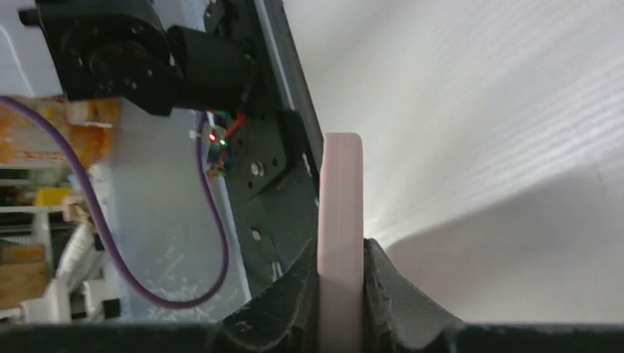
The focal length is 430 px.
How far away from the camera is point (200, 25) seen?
45.1cm

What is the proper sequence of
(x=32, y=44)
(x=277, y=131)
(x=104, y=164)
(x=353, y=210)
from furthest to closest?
(x=104, y=164)
(x=277, y=131)
(x=32, y=44)
(x=353, y=210)

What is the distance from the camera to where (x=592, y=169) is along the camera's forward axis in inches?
6.54

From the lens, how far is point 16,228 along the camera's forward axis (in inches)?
131.15

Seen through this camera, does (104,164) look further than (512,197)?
Yes

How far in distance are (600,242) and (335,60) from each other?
19.5 centimetres

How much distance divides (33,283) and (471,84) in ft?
11.317

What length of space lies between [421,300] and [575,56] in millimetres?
145

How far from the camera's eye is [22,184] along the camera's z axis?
415.1 centimetres

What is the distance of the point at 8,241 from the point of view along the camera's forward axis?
3116 millimetres

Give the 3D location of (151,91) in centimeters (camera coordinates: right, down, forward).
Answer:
(-10.6, -5.6, 30.1)

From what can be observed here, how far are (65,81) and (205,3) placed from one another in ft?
0.667

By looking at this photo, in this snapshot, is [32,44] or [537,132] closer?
[537,132]

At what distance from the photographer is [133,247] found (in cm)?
63.1

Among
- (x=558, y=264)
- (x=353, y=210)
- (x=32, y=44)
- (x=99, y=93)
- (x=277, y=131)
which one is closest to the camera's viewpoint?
(x=353, y=210)

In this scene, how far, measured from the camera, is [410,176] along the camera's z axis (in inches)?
9.50

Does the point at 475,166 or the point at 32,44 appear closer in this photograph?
the point at 475,166

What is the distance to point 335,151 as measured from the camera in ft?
0.414

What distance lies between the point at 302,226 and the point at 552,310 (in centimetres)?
18.0

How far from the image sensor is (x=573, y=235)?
0.171 meters

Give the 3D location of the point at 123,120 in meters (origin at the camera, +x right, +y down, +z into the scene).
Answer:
(-0.275, -0.081, 0.662)

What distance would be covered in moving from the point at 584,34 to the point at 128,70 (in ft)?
0.832

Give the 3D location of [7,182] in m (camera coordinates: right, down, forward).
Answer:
(-2.740, 0.062, 4.111)
